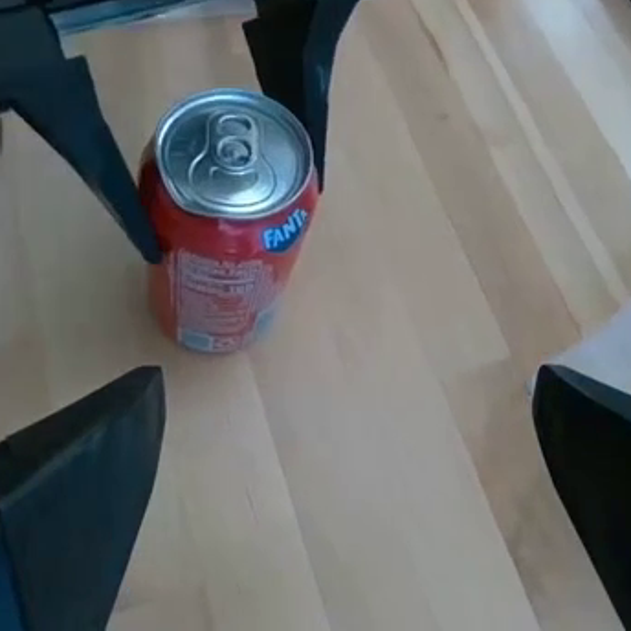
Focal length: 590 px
forward fingertip travel left to the red can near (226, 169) = 11 centimeters
TCP centering move for the red can = left by 4 centimeters, up by 3 centimeters
